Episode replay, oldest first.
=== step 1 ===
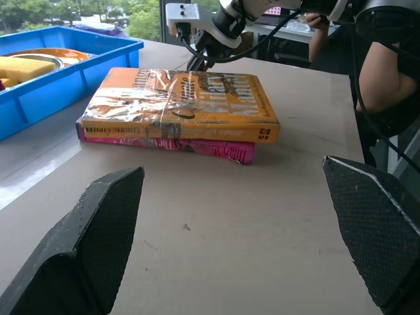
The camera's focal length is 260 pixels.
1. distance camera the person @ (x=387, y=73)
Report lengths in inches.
~25.9 inches
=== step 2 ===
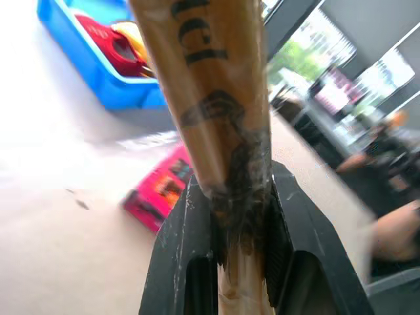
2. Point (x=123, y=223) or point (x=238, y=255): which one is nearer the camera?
Point (x=238, y=255)
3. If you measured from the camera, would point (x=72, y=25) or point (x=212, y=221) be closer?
Point (x=212, y=221)
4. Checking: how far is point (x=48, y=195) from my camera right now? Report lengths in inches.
~8.7 inches
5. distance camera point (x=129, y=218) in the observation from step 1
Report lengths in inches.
~3.3 inches
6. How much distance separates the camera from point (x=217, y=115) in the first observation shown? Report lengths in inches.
~11.8 inches
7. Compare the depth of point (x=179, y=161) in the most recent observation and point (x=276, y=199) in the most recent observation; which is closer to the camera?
Point (x=276, y=199) in the most recent observation
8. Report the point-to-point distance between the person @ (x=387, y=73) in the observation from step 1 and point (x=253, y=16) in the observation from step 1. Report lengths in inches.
~19.2 inches
